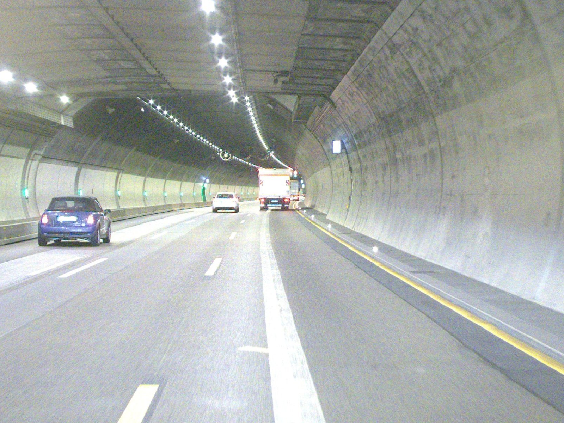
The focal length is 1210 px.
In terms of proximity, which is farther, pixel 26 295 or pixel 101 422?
pixel 26 295

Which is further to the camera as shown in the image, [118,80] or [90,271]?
[118,80]

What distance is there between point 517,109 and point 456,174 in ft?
22.3

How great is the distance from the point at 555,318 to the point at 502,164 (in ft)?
20.2

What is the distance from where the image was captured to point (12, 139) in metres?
53.5

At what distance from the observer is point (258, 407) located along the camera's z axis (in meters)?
8.70

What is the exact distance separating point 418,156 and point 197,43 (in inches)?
244

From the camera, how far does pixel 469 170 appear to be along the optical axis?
75.5 feet

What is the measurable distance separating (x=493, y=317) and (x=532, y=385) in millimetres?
4793

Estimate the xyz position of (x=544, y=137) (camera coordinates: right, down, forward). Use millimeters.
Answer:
(3630, -1021, 16722)

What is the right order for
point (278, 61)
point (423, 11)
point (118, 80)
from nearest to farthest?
point (423, 11), point (278, 61), point (118, 80)

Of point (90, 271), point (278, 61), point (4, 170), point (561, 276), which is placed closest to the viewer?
point (561, 276)

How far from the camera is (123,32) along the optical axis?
2874 centimetres

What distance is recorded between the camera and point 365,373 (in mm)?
10368

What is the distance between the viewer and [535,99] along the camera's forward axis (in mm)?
16746

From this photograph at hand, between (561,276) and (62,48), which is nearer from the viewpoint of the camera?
(561,276)

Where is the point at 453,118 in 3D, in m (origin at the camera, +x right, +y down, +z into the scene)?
(3.41, -1.84, 23.94)

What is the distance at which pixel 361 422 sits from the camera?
814 cm

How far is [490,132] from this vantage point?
67.4ft

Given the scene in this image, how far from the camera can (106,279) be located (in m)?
21.2

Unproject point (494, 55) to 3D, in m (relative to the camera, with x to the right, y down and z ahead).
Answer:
(3.22, -2.34, 18.24)

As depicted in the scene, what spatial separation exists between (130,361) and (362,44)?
18.4 m

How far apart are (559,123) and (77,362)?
7.80m
